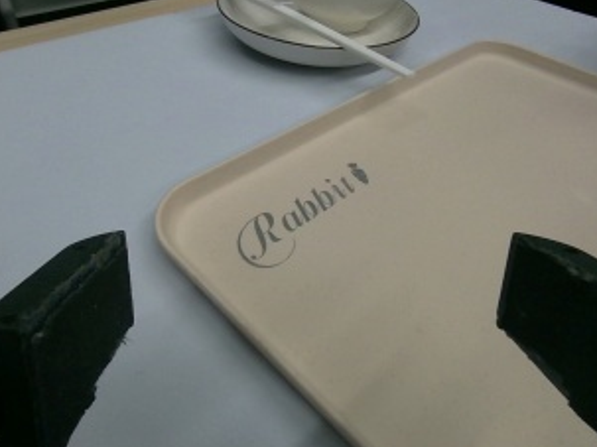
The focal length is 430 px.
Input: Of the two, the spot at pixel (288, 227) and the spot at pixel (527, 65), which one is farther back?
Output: the spot at pixel (527, 65)
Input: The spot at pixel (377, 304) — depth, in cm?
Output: 20.4 cm
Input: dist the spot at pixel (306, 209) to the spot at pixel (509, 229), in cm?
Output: 11.5 cm
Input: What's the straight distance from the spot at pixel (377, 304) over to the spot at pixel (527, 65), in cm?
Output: 31.8 cm
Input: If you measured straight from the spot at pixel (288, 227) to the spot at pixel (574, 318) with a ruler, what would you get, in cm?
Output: 16.5 cm
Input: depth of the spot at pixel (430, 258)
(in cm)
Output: 22.7 cm
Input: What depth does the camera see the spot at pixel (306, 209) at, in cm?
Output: 24.4 cm
